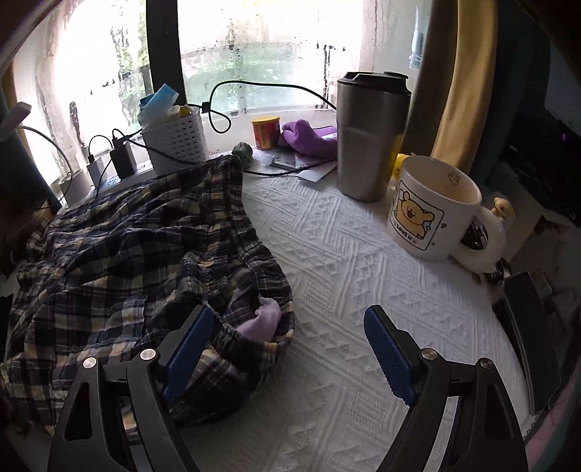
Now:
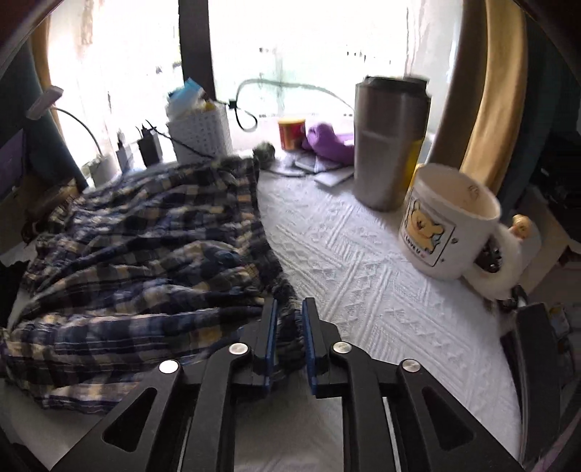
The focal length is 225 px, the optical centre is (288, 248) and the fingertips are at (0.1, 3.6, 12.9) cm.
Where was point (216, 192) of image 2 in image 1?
[199, 198]
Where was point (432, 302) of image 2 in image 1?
[428, 282]
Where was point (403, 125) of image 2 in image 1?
[386, 121]
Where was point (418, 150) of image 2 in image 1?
[399, 143]
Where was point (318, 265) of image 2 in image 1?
[320, 262]
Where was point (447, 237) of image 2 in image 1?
[437, 223]
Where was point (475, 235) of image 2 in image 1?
[461, 218]
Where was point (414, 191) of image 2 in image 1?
[402, 183]
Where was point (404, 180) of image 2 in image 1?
[387, 172]
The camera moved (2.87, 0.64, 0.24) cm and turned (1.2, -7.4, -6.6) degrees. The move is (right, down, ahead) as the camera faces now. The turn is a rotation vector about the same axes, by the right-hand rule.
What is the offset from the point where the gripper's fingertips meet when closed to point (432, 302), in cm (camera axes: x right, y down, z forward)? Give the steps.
Match in image 1: (428, 282)
Lens distortion: large, but it has little effect on this depth
With the camera's turn undone = (428, 282) rotated by (-1.2, 7.4, 6.6) degrees = (467, 310)
Parallax in x = 467 - 432 = 35 px
Pixels from centre = 467 - 288 = 179 px
Depth = (focal length * move right - pixels from centre * move ahead) / parallax = (225 * 2.87 - 179 * 0.24) / 35 = (645.75 - 42.96) / 35 = 602.79 / 35 = 17.2 cm
Right of the camera ~ 13.2 cm
Down from the camera ~ 4.9 cm
From the fingertips = (right, down, depth) - fingertips = (13.2, 4.9, 17.2) - (0.1, 3.6, 12.9) = (13.1, 1.3, 4.3) cm
Would closing now pinch that exact spot? no
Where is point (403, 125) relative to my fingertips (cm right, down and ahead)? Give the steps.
Match in image 1: (386, 121)
Lens distortion: large, but it has little effect on this depth
With the camera's turn undone = (386, 121) rotated by (-1.2, 7.4, 6.6) degrees = (436, 133)
Parallax in x = 436 - 403 = 33 px
Pixels from centre = 436 - 288 = 148 px
Depth = (focal length * move right - pixels from centre * move ahead) / parallax = (225 * 2.87 - 148 * 0.24) / 33 = (645.75 - 35.52) / 33 = 610.23 / 33 = 18.5 cm
Right of the camera ~ 12.0 cm
Down from the camera ~ -12.8 cm
From the fingertips = (right, down, depth) - fingertips = (12.0, -12.8, 18.5) - (0.1, 3.6, 12.9) = (11.9, -16.4, 5.6) cm
Would closing now pinch that exact spot? no
